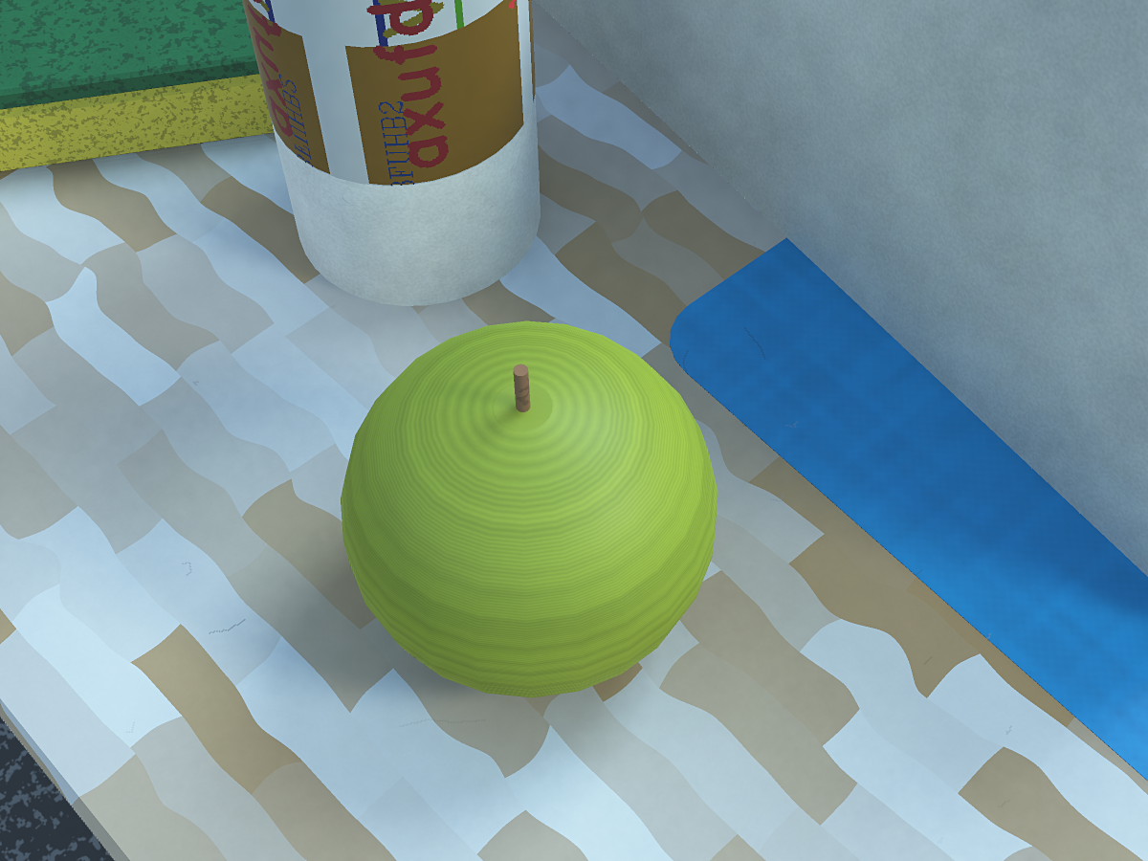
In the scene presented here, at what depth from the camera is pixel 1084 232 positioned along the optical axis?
27.3 cm

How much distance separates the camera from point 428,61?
293 mm

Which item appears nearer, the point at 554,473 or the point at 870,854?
the point at 554,473

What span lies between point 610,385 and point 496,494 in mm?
30

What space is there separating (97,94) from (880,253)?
191 mm

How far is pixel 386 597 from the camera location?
26.1 cm

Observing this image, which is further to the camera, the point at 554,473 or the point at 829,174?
the point at 829,174

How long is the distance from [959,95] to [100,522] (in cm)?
19.6

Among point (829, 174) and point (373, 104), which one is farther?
point (829, 174)

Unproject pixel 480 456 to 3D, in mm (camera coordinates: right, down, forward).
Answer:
(-16, 4, 250)

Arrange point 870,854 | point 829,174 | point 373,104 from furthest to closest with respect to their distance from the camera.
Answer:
1. point 829,174
2. point 373,104
3. point 870,854

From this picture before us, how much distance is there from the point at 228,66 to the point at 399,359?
0.087 metres

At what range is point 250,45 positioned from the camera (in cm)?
36.6

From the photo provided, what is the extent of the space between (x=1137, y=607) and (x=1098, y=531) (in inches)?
0.73

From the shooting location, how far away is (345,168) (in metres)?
0.317

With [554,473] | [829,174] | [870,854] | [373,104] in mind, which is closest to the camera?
[554,473]

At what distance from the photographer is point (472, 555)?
0.248 meters

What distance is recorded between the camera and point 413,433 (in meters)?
0.257

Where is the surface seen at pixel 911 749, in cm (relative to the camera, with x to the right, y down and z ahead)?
(6.5, 6.1, 28.7)

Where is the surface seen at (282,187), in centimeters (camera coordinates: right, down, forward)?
(-7.3, -6.1, 37.5)

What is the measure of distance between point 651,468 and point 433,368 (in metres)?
0.043

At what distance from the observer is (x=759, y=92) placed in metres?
0.341

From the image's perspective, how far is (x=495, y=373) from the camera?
0.260 m
